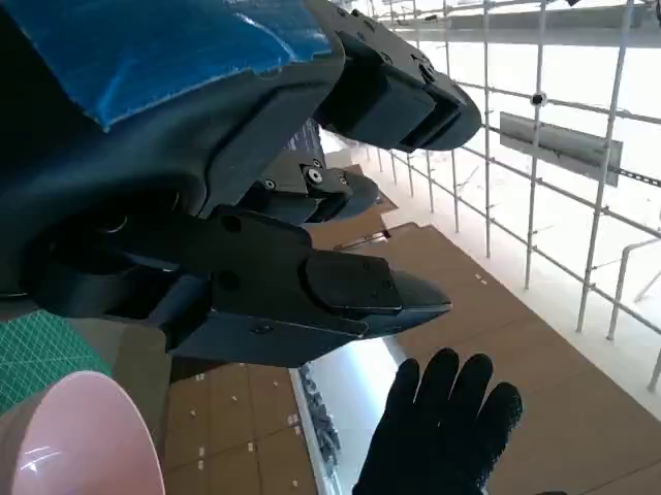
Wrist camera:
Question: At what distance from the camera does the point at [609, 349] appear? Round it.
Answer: 2.5 meters

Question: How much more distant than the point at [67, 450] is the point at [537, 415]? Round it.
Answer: 1.7 meters

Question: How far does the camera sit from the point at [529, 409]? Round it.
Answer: 2.1 meters

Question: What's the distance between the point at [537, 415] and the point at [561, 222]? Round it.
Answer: 1.6 meters

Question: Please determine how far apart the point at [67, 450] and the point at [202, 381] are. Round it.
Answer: 2.5 meters

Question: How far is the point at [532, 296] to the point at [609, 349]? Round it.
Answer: 0.7 meters

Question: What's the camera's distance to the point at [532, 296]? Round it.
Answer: 3.0 meters

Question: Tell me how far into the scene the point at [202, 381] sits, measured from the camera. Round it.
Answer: 2.7 meters

